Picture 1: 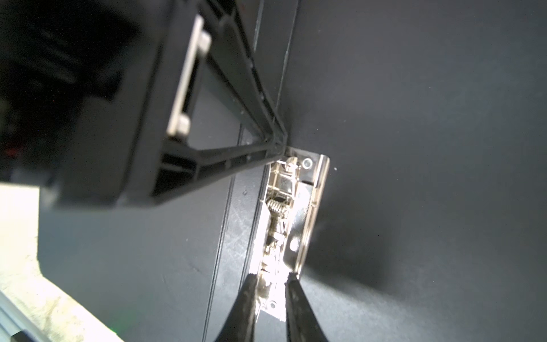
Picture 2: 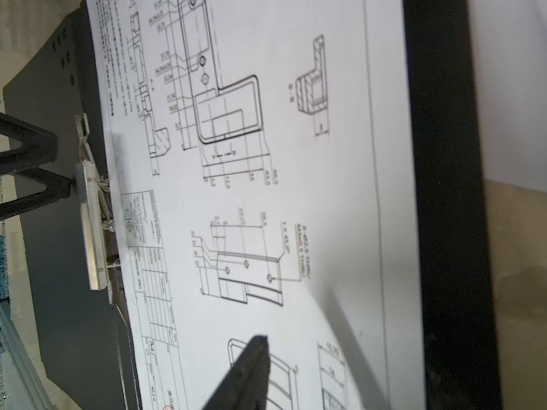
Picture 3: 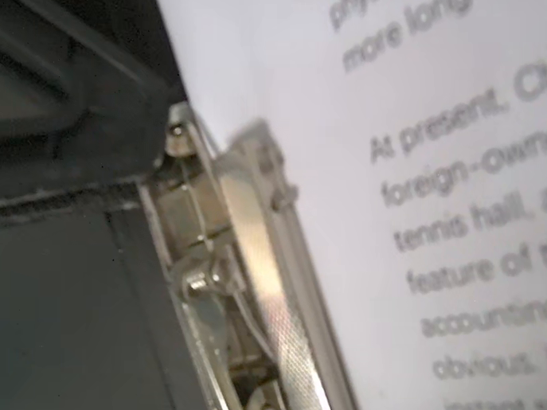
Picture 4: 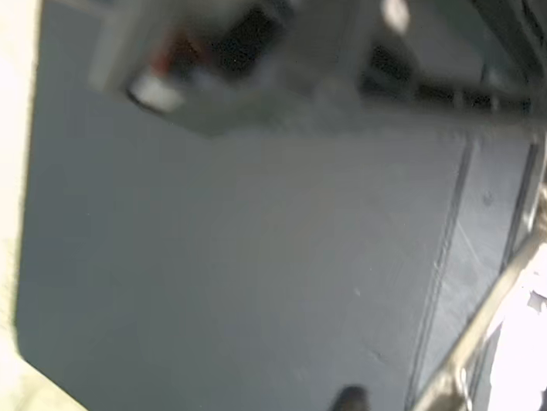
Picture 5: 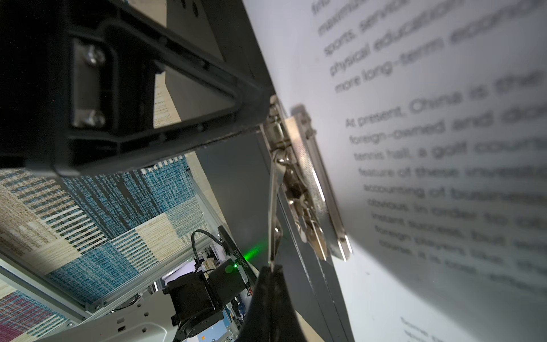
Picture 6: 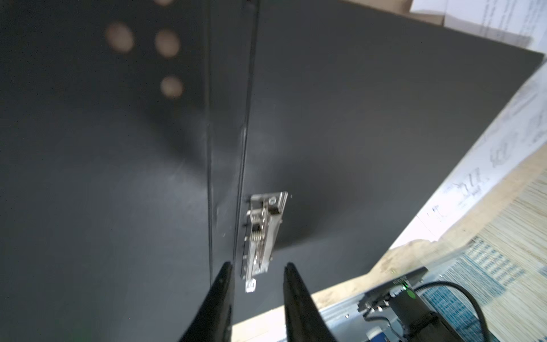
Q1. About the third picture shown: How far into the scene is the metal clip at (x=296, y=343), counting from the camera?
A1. 3.5in

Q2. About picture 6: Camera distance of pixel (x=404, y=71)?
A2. 4.8in

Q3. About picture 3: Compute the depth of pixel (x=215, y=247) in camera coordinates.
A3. 3.8in

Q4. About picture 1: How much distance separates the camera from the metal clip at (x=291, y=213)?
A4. 4.6in

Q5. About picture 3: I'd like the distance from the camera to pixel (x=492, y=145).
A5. 2.4in

